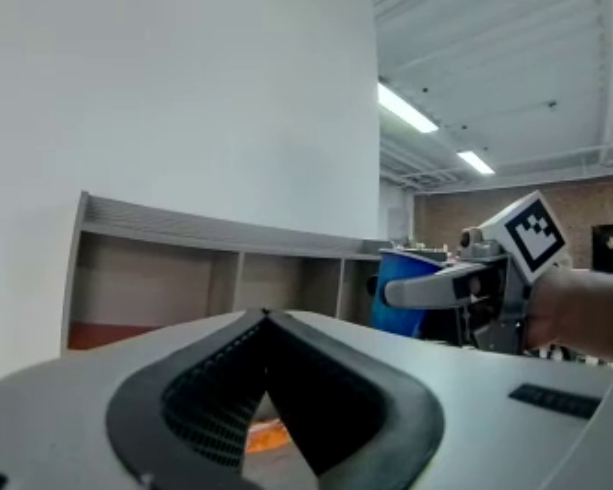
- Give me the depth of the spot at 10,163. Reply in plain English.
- About 34.0 cm.
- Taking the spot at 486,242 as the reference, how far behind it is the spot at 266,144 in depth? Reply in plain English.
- Around 46.4 cm, I think.
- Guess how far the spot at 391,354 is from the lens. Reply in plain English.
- I'd say 8.6 cm.
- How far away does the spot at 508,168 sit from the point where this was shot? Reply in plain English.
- Close to 457.2 cm.
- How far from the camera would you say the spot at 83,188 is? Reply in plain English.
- It's roughly 44.7 cm from the lens.
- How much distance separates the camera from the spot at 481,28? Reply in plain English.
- It's about 152.6 cm away.
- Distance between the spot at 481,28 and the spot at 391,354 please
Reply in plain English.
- Close to 249.8 cm.
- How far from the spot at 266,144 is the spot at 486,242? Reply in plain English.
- The distance is about 61.6 cm.
